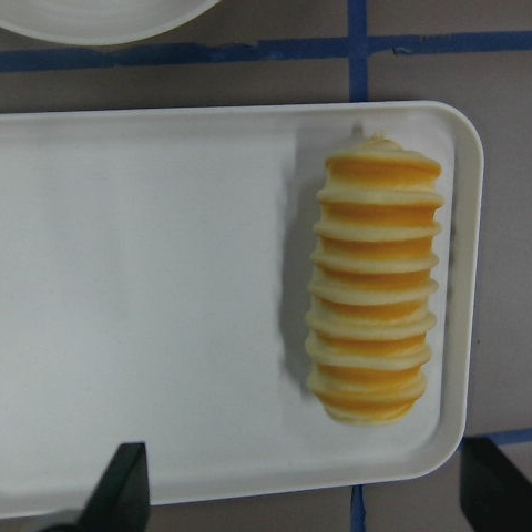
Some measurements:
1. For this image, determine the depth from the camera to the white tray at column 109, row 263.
~277mm
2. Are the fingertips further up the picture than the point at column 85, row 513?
yes
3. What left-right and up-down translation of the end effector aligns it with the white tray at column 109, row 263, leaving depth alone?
95mm to the left, then 46mm up
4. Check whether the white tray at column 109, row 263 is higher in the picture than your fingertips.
yes
